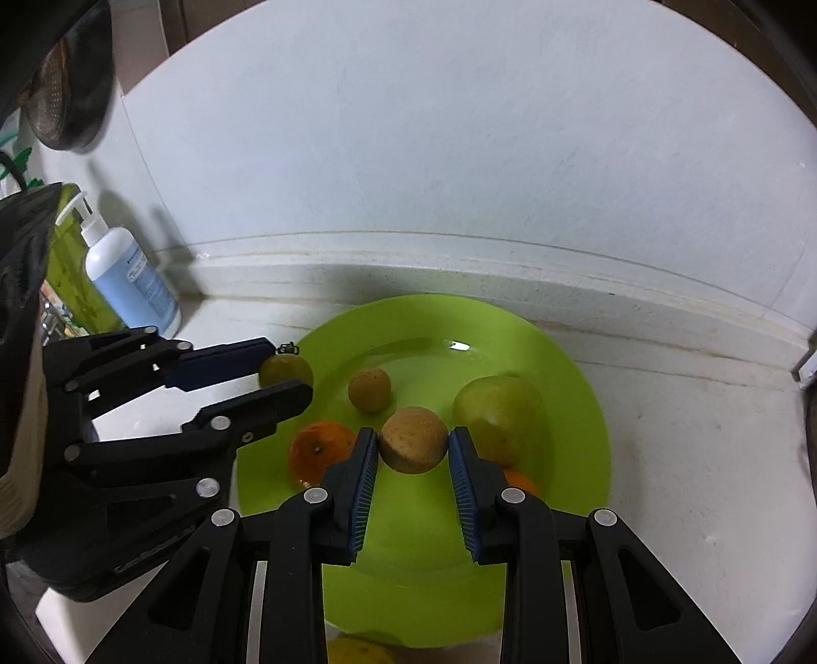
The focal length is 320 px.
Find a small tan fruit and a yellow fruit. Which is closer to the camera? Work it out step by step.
Small tan fruit: at (412, 446), depth ≈ 11.3 cm
Yellow fruit: at (279, 367), depth ≈ 14.3 cm
Compare the depths: 11.3 < 14.3
Closer: small tan fruit
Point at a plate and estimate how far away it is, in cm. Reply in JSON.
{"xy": [412, 589], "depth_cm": 12.4}
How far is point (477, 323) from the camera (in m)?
0.21
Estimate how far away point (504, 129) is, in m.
0.13
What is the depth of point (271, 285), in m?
0.26
